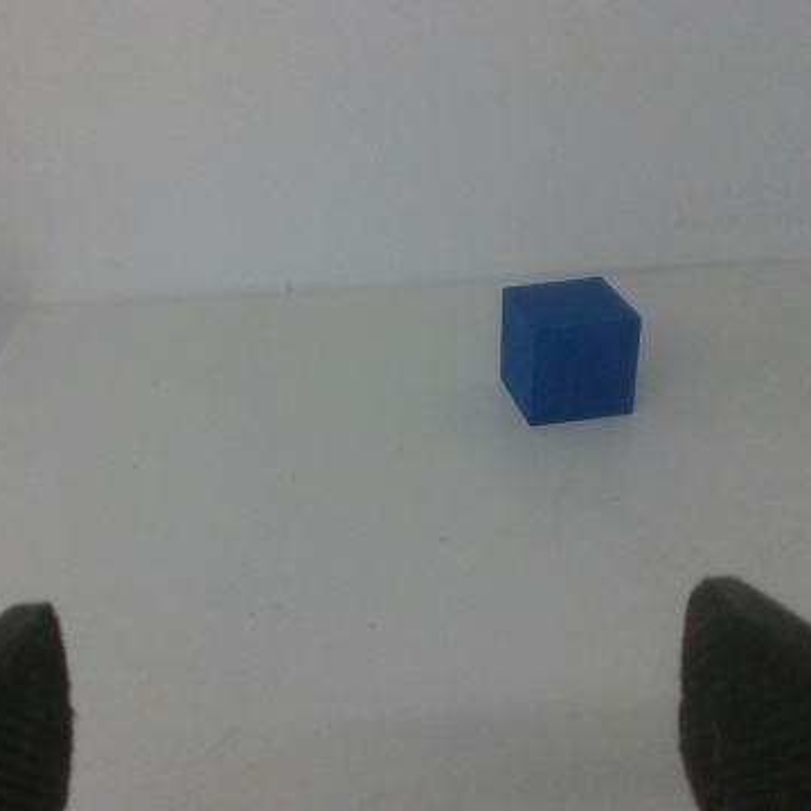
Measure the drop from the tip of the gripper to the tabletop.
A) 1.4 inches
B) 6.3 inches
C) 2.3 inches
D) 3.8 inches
B
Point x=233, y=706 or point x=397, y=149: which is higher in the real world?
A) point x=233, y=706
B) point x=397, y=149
B
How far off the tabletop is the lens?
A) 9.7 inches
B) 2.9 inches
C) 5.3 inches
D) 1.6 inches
A
